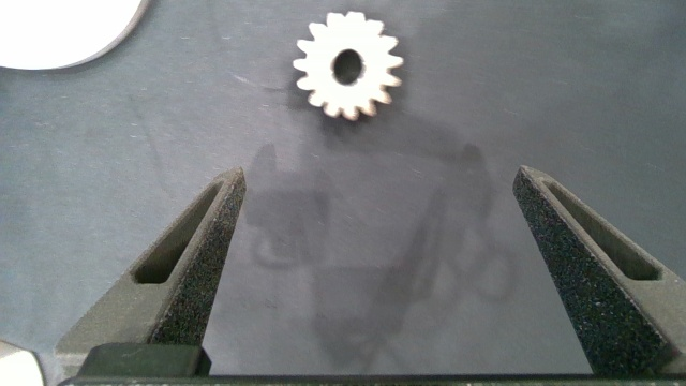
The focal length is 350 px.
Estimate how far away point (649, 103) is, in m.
0.172
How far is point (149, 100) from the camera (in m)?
0.174
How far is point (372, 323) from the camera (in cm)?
22.1
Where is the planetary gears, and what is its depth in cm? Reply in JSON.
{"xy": [349, 65], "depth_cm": 15.2}
